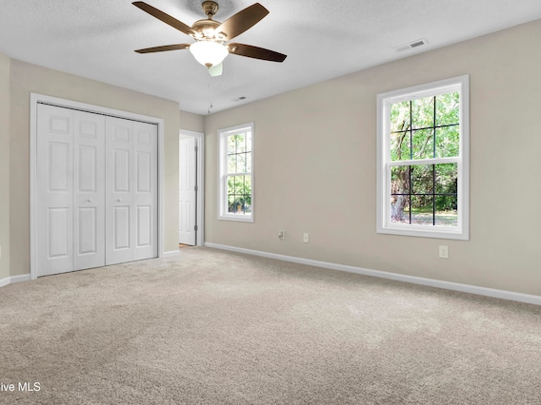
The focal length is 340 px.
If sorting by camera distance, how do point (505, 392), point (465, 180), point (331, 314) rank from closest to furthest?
point (505, 392)
point (331, 314)
point (465, 180)

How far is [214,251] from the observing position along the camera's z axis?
5.77 m

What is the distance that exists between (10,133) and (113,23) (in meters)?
1.84

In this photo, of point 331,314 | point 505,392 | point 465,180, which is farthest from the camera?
point 465,180

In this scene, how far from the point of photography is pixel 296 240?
4948 millimetres

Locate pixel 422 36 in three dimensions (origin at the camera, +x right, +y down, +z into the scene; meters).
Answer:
(1.46, -1.60, 3.31)

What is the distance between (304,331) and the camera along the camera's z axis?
2.42 metres

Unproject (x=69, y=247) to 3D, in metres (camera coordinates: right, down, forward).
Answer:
(-2.55, 0.57, 4.19)

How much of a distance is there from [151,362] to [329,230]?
121 inches

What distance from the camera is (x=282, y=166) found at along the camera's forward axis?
511cm

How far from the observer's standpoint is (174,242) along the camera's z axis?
17.8ft

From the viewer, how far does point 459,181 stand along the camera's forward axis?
139 inches

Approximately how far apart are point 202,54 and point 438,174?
273 cm

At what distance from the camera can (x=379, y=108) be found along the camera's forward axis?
404 cm

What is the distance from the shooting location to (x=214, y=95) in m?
5.10

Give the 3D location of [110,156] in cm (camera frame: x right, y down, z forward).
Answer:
(-220, -64, 458)

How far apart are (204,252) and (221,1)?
156 inches

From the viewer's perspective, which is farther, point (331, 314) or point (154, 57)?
point (154, 57)

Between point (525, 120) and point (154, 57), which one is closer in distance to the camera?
point (525, 120)

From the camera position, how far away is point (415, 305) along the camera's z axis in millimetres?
3023

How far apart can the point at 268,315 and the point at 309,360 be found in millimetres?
799

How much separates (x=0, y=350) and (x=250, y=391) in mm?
1609

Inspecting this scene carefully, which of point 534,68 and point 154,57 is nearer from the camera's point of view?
point 534,68
